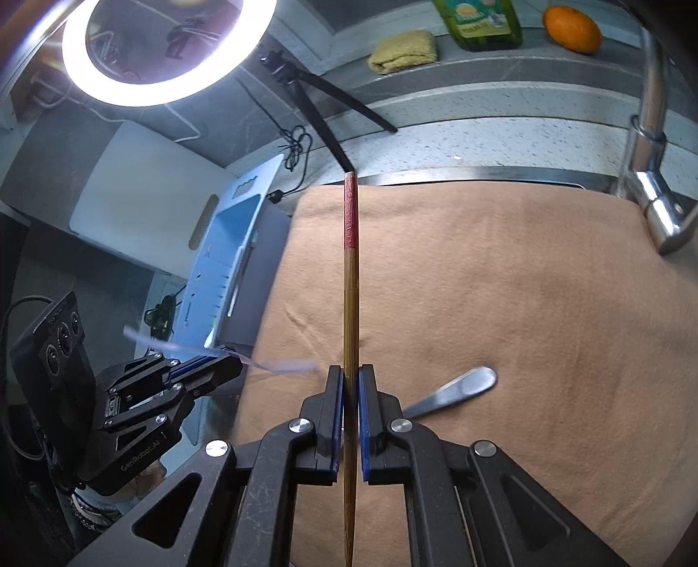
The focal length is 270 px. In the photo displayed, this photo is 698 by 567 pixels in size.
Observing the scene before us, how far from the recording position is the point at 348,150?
14.76 inches

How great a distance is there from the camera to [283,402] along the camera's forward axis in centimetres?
25.0

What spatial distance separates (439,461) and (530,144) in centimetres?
32.3

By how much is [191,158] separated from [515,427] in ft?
2.372

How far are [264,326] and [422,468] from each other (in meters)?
0.265

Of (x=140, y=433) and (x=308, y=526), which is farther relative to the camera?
(x=308, y=526)

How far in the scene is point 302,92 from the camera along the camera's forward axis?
0.249m

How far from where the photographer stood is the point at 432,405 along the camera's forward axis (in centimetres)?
17.3

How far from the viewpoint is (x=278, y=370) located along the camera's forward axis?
0.265m

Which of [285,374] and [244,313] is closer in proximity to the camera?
[285,374]

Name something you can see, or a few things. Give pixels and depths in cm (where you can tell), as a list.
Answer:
- bamboo chopstick [351,284]: 12.1 cm
- ring light [170,52]
- cloth [501,284]: 16.9 cm

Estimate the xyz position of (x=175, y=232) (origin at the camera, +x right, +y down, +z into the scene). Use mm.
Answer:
(-395, -161, 501)

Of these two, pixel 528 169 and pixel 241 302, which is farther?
pixel 241 302

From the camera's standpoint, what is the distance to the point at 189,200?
509 millimetres

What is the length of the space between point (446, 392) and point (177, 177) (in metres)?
0.650

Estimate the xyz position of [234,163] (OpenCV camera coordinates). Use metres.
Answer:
(-0.273, -0.330, 0.533)

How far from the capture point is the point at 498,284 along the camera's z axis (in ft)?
0.558

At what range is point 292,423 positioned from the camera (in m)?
0.081
